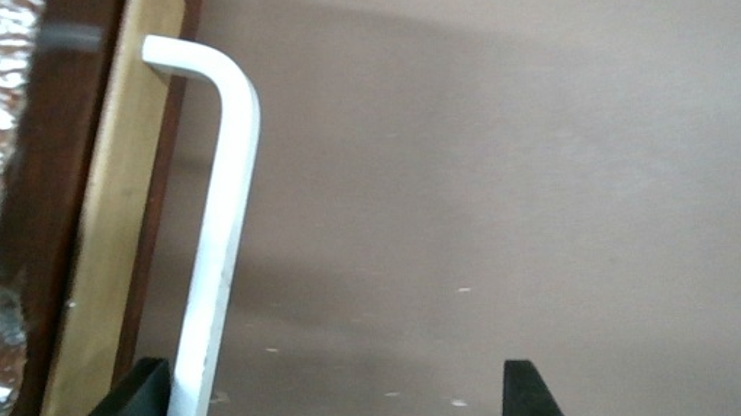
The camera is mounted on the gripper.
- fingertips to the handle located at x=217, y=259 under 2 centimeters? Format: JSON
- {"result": false}
